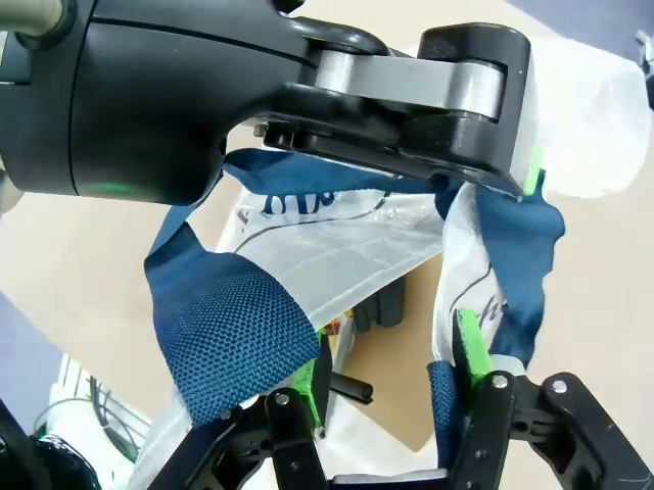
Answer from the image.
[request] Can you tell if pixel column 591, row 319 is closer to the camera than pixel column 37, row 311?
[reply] yep
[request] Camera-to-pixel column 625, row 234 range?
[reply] Estimated at 0.317 meters.
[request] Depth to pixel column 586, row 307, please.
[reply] Maybe 0.320 meters.
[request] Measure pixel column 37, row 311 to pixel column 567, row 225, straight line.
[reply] Straight line: 0.619 meters.
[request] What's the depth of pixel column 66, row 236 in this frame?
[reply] Approximately 0.371 meters.
